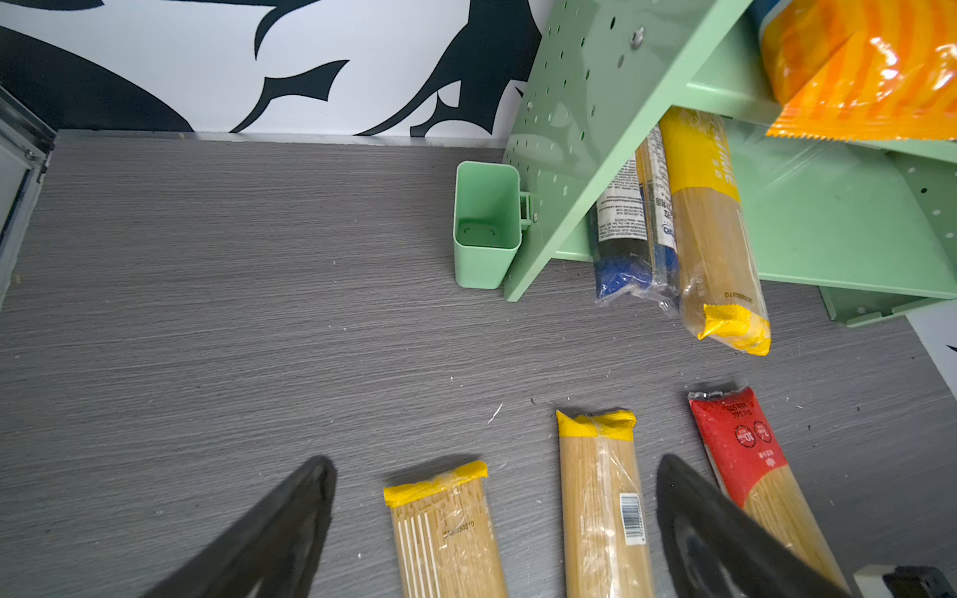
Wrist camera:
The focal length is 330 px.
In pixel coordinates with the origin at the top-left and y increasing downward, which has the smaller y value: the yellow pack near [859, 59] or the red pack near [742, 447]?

the yellow pack

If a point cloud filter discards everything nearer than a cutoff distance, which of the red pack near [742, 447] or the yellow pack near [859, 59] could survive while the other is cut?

the red pack

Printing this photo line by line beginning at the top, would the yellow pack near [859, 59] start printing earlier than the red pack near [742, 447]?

yes

